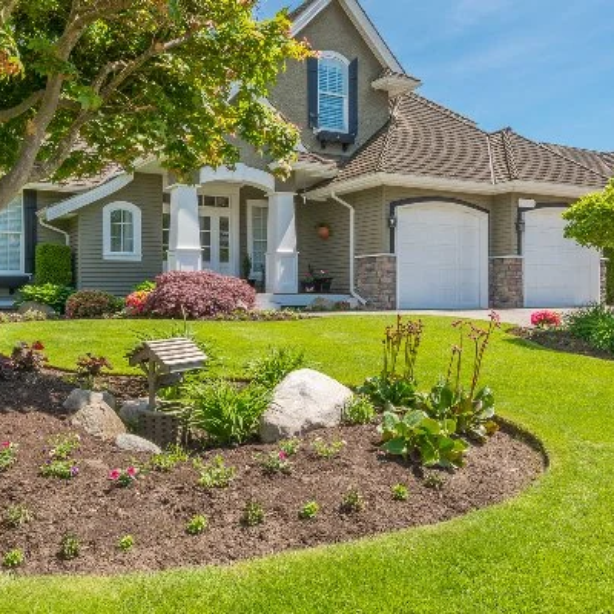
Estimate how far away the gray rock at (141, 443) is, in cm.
500.0
